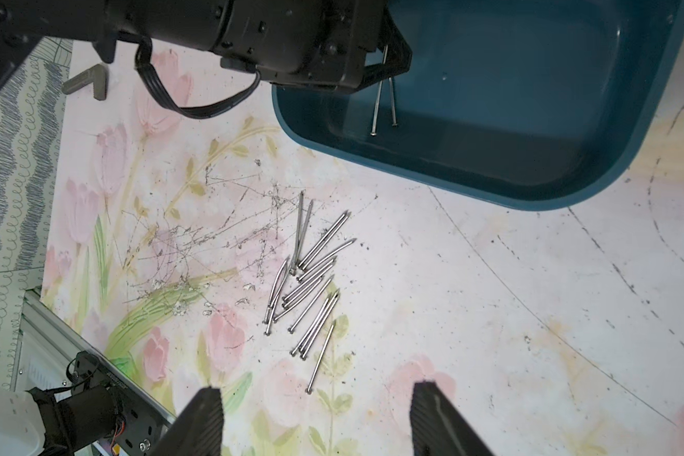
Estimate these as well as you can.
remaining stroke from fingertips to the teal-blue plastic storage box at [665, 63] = 12.4 cm.
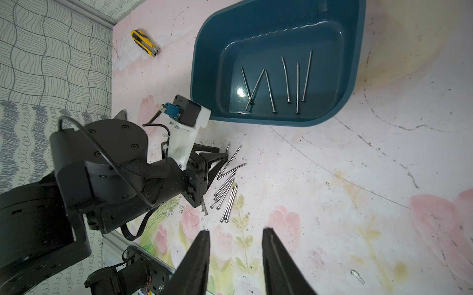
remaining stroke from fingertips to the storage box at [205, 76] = 27.6 cm.
